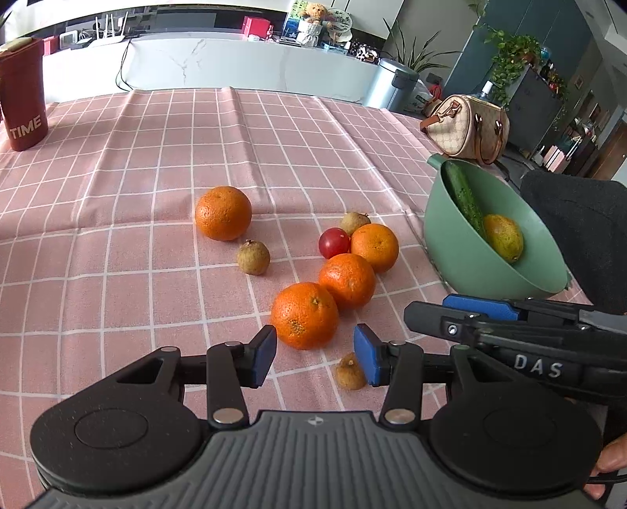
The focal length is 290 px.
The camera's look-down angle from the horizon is 47 deg.
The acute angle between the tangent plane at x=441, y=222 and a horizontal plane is 76 deg.
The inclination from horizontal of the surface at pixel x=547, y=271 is 79 deg.
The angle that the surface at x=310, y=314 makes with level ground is 31 deg.
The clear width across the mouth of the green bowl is 19cm.
